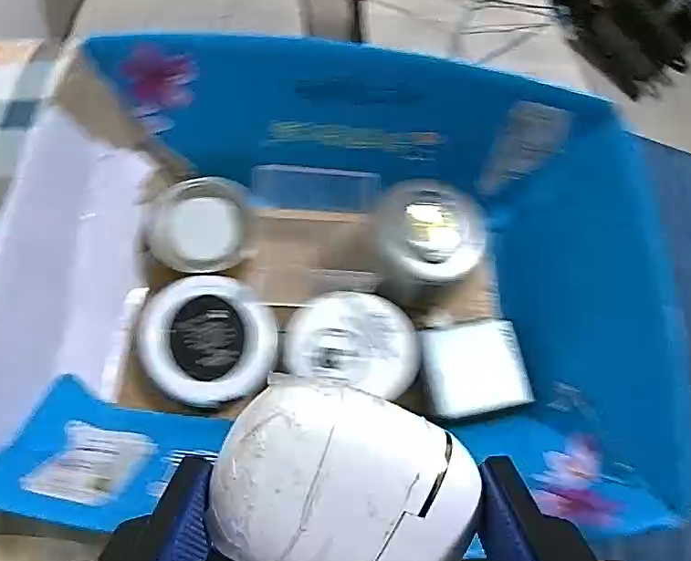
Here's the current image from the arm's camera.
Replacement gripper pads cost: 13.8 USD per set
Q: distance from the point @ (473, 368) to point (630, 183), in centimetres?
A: Roughly 14.2 centimetres.
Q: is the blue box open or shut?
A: The blue box is open.
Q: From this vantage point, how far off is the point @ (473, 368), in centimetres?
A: It's about 30.6 centimetres away.
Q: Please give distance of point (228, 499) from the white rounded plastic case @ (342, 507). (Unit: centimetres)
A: Approximately 2.2 centimetres.
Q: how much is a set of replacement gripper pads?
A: A set costs 13.8 USD.
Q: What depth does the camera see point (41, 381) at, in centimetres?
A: The camera is 25.9 centimetres from point (41, 381).
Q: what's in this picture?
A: A blurry wrist-camera view of an open blue box with pink flower prints, holding several round containers and a small white square item, with a scuffed white gripper part in front.
